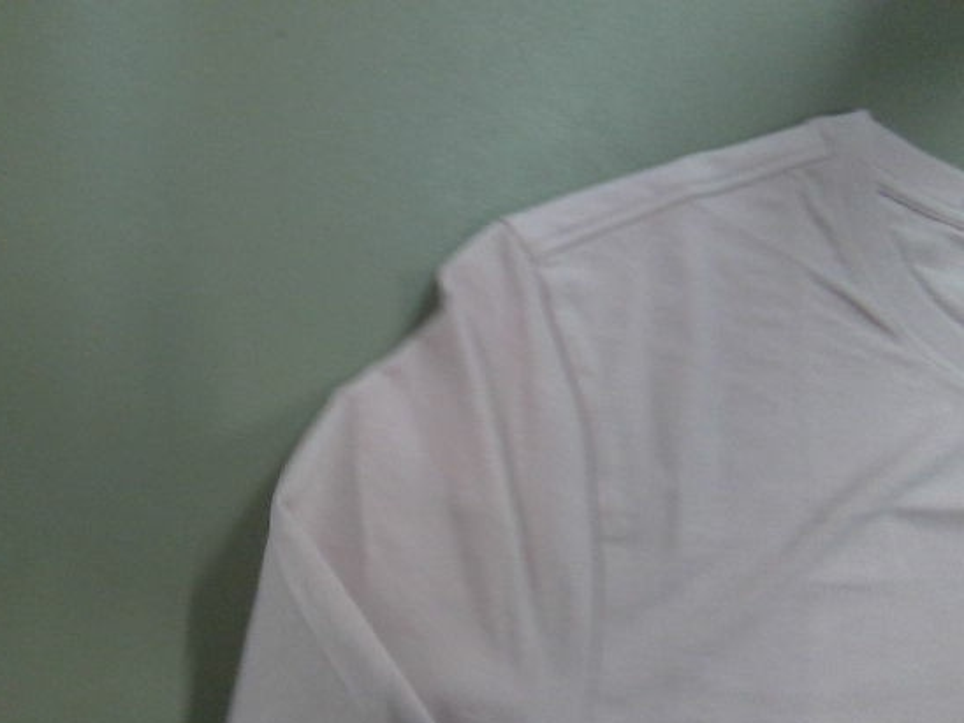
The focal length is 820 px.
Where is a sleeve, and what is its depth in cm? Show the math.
Pixel: (398, 642)
Edges: (272, 518), (583, 585)
Size in pixels = √((583 - 272)² + (585 - 518)²) = 318 px
Physical size ≈ 9.2 cm
Depth = focal length × physical size / size in pixels = 820 × 9.2 / 318 = 23.7 cm
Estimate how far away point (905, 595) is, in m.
0.266
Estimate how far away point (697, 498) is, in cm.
25.2
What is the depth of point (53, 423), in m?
0.206
